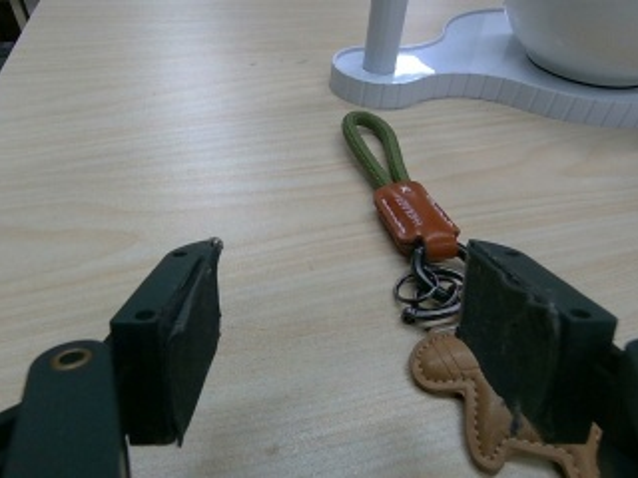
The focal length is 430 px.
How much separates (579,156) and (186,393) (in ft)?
0.78

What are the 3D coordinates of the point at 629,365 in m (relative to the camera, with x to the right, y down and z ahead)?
(0.045, 0.018, 0.063)

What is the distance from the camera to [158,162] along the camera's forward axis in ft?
0.66

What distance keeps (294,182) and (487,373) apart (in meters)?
0.13

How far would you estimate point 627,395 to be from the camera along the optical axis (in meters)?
0.06

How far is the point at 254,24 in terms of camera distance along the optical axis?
34.3 cm

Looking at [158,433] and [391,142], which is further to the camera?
[391,142]

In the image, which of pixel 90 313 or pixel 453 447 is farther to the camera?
pixel 90 313

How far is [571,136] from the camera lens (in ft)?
0.81

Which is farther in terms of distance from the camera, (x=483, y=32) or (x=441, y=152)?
(x=483, y=32)

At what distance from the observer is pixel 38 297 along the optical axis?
0.464 feet

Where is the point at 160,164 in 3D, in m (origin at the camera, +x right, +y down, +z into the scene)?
(-0.074, -0.035, 0.200)

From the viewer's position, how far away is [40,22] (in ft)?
1.06

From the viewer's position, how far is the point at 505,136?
24.2 cm

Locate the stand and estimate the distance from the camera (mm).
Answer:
[501,76], 262 mm

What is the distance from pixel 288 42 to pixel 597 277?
0.26m

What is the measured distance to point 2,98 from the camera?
23.5cm

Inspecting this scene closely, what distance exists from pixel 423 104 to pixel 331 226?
0.419 ft
